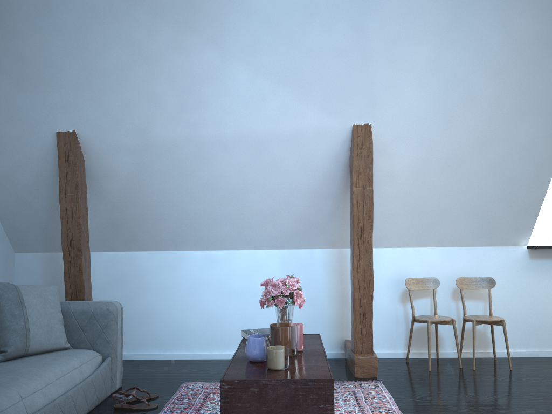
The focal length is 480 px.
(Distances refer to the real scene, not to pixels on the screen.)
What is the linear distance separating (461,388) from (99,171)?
3.11m

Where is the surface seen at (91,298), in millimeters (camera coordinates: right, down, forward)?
(-1475, 730, 3820)

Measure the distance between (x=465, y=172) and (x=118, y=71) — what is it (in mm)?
2700

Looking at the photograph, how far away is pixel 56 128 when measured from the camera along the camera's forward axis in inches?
141

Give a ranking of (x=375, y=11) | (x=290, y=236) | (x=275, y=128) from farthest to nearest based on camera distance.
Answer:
(x=290, y=236)
(x=275, y=128)
(x=375, y=11)

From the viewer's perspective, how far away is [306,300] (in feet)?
13.8

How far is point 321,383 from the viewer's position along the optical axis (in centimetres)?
178

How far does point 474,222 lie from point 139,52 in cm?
297

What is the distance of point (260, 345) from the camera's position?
80.0 inches

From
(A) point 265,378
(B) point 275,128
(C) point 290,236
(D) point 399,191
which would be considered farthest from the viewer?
(C) point 290,236

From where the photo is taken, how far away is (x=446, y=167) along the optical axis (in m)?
3.73

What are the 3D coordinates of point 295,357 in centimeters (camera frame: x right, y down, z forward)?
(9, 67, 214)

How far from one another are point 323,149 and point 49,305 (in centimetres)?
219

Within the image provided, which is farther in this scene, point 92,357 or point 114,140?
point 114,140

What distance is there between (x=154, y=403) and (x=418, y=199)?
98.2 inches

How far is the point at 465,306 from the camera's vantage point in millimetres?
4004

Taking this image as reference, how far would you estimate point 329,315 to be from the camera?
13.8ft

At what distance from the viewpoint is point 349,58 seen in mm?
3235

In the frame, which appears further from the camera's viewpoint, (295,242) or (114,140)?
(295,242)

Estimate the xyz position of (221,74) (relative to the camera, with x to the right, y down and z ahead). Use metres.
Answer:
(-0.38, -0.92, 3.31)

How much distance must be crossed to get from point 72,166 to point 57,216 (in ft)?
2.26

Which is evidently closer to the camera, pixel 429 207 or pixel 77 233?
pixel 77 233

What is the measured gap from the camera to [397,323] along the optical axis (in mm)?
4168
